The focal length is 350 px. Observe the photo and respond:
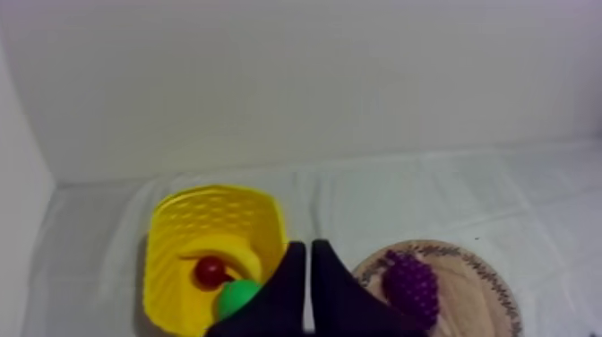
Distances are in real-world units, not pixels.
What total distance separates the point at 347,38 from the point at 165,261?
1.546 feet

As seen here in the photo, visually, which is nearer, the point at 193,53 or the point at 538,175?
the point at 193,53

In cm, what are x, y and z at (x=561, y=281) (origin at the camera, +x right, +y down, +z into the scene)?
(48.0, 20.3, 48.2)

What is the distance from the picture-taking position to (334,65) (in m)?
0.608

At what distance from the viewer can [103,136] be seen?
0.595 m

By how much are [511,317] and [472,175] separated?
0.338 meters

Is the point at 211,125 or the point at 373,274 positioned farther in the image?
the point at 211,125

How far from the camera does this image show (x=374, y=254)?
1.872 feet

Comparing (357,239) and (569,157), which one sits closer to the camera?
(357,239)

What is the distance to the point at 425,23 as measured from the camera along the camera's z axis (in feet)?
1.909

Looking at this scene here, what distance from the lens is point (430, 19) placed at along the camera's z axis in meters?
0.576

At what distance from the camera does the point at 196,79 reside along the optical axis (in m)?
0.575

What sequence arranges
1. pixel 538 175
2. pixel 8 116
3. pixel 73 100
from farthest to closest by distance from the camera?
pixel 538 175
pixel 73 100
pixel 8 116

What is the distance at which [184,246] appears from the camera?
0.524m

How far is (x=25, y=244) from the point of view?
0.470 meters

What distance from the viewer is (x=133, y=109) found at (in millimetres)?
580

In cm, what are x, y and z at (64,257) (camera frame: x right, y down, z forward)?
(-44.4, 16.1, 52.5)

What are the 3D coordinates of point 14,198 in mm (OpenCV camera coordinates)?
(-501, 47, 453)

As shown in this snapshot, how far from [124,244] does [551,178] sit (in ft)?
3.076

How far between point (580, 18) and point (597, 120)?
426 mm

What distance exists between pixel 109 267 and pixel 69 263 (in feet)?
0.296

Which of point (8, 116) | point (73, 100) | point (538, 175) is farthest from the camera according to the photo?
point (538, 175)

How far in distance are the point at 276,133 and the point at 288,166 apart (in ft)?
0.289
